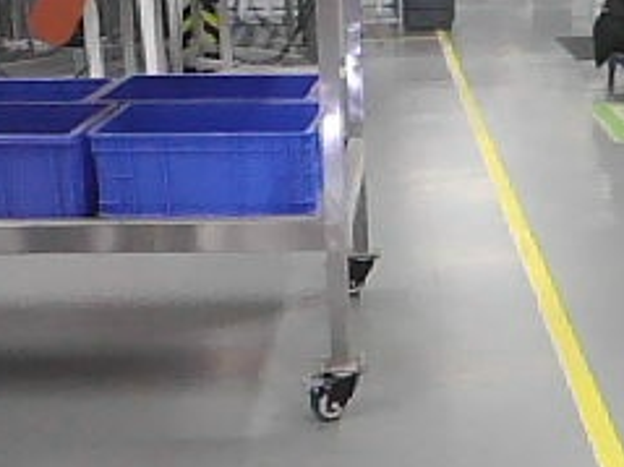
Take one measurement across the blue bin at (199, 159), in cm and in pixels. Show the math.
Physical size ≈ 41.4 cm
Endpoints: (95, 159), (322, 159)
Apparent size = 322 − 95 = 227 px
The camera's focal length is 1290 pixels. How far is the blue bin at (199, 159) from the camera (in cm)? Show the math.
Depth = focal length × physical size ÷ apparent size = 1290 × 41.4 ÷ 227 = 235.3 cm
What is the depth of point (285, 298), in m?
3.073
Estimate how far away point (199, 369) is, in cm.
267.3
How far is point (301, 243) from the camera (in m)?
2.332
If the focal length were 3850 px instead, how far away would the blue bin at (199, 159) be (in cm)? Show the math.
Depth = focal length × physical size ÷ apparent size = 3850 × 41.4 ÷ 227 = 702.2 cm
